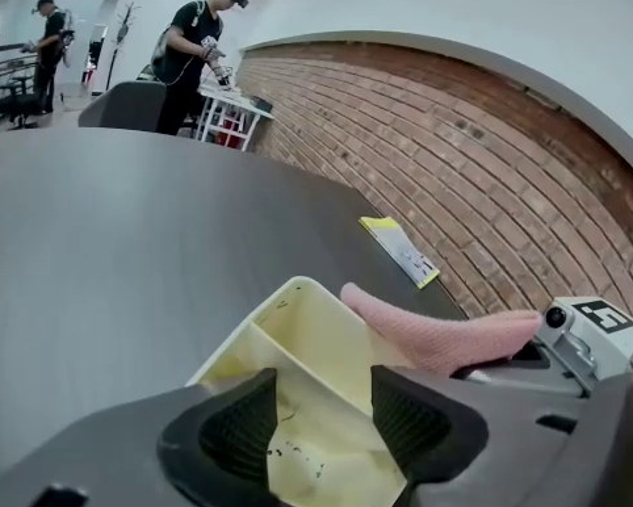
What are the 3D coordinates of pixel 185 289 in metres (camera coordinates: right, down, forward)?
(-0.141, 0.037, 0.190)

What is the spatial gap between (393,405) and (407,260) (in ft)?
1.714

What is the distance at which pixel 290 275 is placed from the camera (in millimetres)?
285

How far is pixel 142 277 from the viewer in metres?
0.172

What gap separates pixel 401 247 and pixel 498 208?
330 mm

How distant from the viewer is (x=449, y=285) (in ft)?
1.852

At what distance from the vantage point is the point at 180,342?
0.150 meters

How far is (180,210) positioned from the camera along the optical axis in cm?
26.8

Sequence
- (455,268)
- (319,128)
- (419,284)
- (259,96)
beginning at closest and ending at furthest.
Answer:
(419,284)
(455,268)
(319,128)
(259,96)

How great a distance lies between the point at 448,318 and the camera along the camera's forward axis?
17.20 inches

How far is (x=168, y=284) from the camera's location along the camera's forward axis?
0.601 feet

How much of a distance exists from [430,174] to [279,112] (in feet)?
4.851

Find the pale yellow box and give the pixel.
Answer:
(310, 372)

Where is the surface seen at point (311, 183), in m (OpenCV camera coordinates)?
(-0.016, -0.232, 0.639)

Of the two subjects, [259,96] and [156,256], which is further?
[259,96]

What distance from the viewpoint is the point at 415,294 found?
434 millimetres

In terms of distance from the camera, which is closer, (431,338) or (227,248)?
(431,338)

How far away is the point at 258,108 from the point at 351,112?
3.684 ft

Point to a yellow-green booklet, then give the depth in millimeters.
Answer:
[401, 248], 567 millimeters

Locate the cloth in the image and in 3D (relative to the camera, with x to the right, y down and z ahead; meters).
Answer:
(441, 334), at (0.067, 0.043, 0.089)
